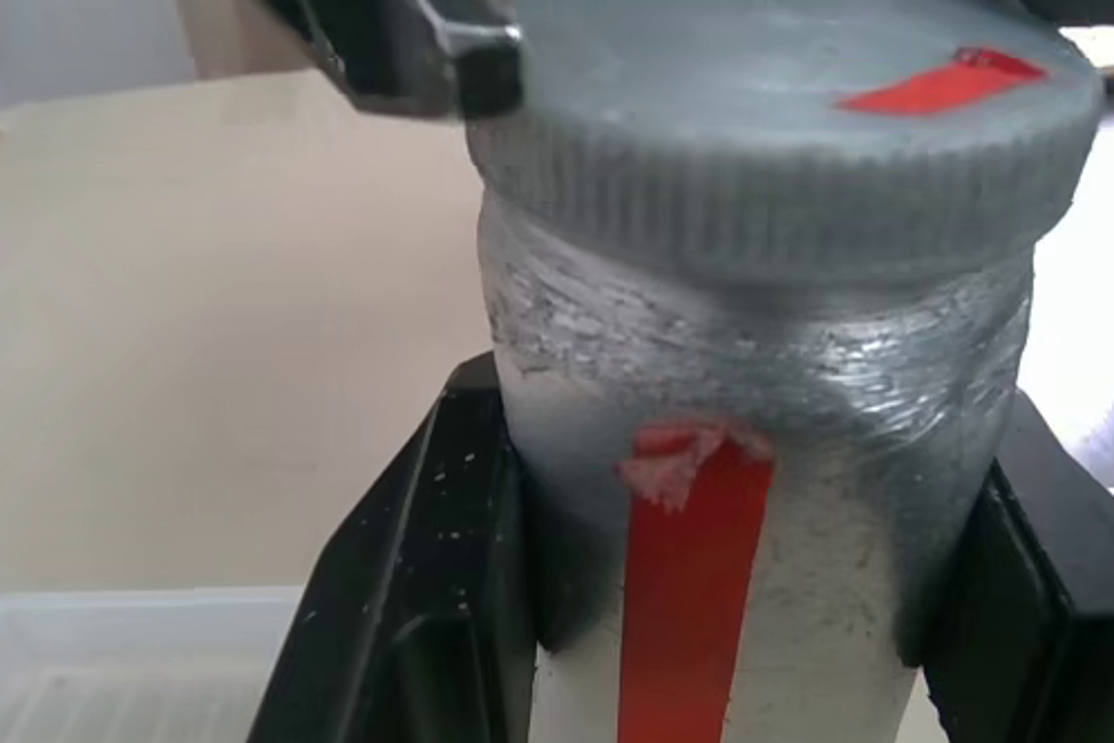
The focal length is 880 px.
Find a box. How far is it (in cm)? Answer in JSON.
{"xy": [112, 712], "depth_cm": 22.5}
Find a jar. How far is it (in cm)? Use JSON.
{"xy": [746, 511], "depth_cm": 6.0}
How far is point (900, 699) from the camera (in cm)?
8.2
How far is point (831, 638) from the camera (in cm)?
6.8
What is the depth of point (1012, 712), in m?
0.06
